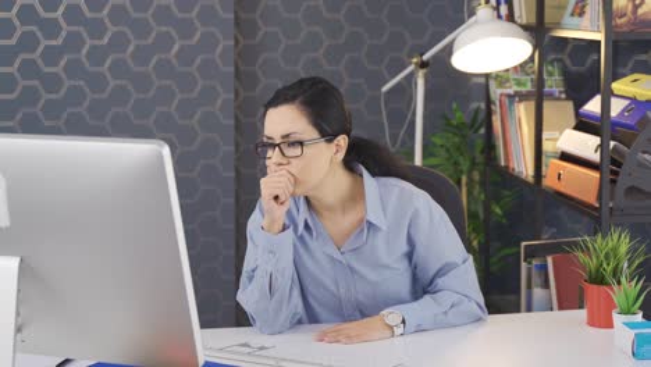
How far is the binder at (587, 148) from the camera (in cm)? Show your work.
Edge pixels: (558, 138), (624, 158)
True size ~ 19.6 cm
Size in the image = sqrt((624 - 558)**2 + (158 - 138)**2) = 69 px
Focal length ~ 1050 px
Depth = focal length * true size / size in the image = 1050 * 19.6 / 69 = 298.3 cm
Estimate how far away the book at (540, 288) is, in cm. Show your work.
Edge pixels: (539, 258), (541, 311)
True size ~ 16.0 cm
Size in the image = sqrt((541 - 539)**2 + (311 - 258)**2) = 53 px
Depth = focal length * true size / size in the image = 1050 * 16.0 / 53 = 317.0 cm
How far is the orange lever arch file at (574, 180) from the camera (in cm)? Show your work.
Edge pixels: (545, 173), (599, 189)
True size ~ 16.0 cm
Size in the image = sqrt((599 - 545)**2 + (189 - 173)**2) = 56 px
Depth = focal length * true size / size in the image = 1050 * 16.0 / 56 = 300.0 cm
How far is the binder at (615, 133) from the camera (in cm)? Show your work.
Edge pixels: (573, 127), (636, 137)
True size ~ 17.4 cm
Size in the image = sqrt((636 - 573)**2 + (137 - 127)**2) = 64 px
Depth = focal length * true size / size in the image = 1050 * 17.4 / 64 = 285.5 cm
